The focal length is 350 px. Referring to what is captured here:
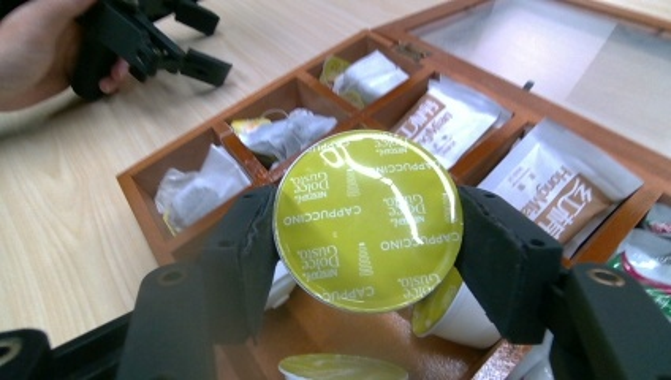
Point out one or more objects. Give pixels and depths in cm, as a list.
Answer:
- coffee capsule (366, 219): 8.9 cm

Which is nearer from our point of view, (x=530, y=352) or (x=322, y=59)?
(x=530, y=352)

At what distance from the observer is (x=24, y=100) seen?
287 millimetres

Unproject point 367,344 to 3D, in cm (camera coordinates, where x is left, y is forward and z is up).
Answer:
(-1.7, 17.4, -7.8)

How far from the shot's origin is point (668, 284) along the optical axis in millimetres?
130

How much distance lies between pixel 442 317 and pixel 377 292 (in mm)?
64

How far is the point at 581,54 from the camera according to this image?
270 mm

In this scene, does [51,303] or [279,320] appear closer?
[279,320]

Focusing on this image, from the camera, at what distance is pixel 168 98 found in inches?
12.53

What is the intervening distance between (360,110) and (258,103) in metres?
0.068

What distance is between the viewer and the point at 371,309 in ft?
0.281

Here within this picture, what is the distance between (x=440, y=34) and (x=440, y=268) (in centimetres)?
24.0

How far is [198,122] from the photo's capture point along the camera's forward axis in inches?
11.55

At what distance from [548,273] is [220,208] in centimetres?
14.5

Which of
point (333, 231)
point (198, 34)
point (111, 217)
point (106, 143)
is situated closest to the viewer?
point (333, 231)

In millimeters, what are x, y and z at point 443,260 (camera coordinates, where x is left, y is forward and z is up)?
(-28, 88, -18)

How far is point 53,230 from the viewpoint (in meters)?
0.246

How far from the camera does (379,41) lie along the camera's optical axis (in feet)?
0.790
